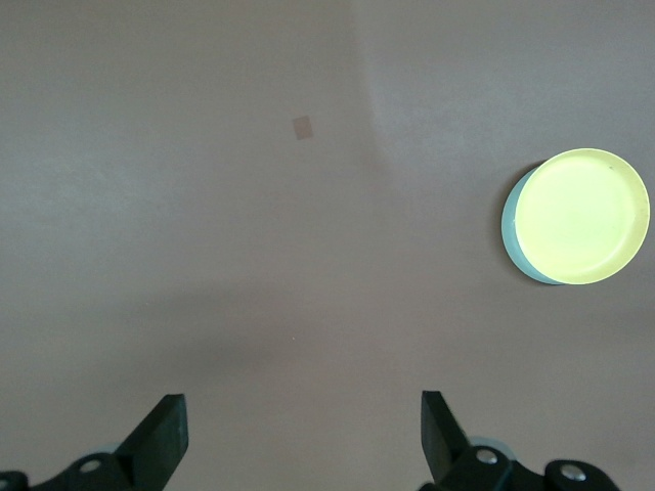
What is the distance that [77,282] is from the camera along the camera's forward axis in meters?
0.58

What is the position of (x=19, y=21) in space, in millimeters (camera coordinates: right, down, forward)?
(-422, -310, 538)

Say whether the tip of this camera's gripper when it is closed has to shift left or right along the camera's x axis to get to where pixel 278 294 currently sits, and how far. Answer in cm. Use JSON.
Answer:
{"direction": "left", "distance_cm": 6.6}

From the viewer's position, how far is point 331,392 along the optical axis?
0.60m

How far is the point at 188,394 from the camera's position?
0.60 meters

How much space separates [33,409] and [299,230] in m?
0.50

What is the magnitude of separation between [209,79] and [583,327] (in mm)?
653

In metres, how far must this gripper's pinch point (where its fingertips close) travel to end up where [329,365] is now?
0.45

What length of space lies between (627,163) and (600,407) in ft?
1.21

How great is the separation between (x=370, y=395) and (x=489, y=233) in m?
0.30

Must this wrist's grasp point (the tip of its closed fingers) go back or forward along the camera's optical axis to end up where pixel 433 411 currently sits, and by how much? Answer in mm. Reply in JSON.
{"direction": "back", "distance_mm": 33}

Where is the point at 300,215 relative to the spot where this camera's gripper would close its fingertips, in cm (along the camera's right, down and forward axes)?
(-3.3, -11.2, 40.4)

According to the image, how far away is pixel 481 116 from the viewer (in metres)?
0.55

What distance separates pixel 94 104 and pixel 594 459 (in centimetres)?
91.4

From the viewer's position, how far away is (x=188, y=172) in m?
0.56

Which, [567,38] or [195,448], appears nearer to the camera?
[567,38]

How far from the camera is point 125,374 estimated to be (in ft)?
1.96

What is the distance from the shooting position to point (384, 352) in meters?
0.59

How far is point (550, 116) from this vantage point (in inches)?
21.74

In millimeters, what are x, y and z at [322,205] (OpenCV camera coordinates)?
(-11, -64, 567)

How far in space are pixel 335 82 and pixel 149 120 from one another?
26.4cm

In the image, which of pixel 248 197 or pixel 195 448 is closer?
pixel 248 197

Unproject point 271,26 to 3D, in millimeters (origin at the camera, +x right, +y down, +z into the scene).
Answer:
(-80, -306, 538)

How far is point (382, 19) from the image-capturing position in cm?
53.6

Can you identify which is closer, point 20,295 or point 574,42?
point 574,42
